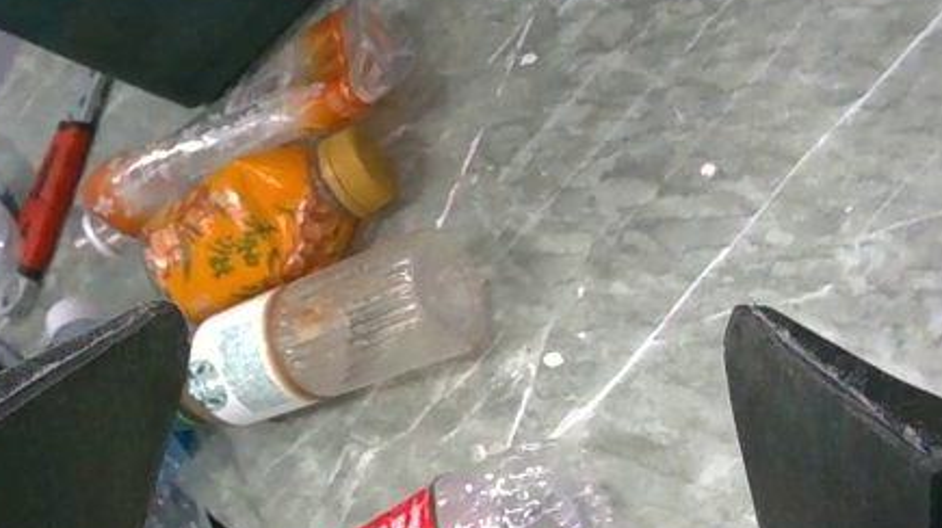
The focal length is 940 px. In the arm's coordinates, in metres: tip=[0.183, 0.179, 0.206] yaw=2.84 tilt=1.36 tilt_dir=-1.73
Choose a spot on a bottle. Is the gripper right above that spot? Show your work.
Bottle: pixel (382, 317)
Where the gripper would land: (828, 485)
Error right in the picture ≈ -0.145 m
Error up in the picture ≈ 0.070 m
Picture right, in the arm's axes = (cos(yaw), sin(yaw)) = (cos(2.84), sin(2.84)) = (-0.955, 0.297)
Picture up, in the arm's axes = (-sin(yaw), cos(yaw)) = (-0.297, -0.955)
Move = error right × picture right + error up × picture up = -0.145 × (-0.955, 0.297) + 0.070 × (-0.297, -0.955) = (0.118, -0.110) m
Goal = tip + move = (0.183, 0.179) + (0.118, -0.110) = (0.301, 0.069) m
Length of the move = √(0.118² + (-0.110)²) = 0.161 m
Lined up (within 0.02 m)? 0.161 ≥ 0.02, so no
